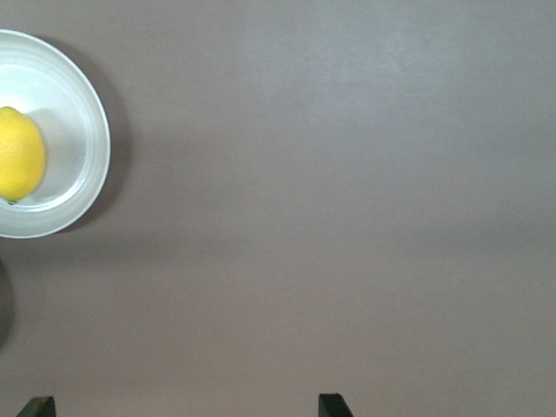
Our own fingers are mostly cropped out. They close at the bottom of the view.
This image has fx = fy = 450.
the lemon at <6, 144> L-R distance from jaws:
18 cm to the left
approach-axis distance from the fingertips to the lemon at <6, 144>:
25 cm
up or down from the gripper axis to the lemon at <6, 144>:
up
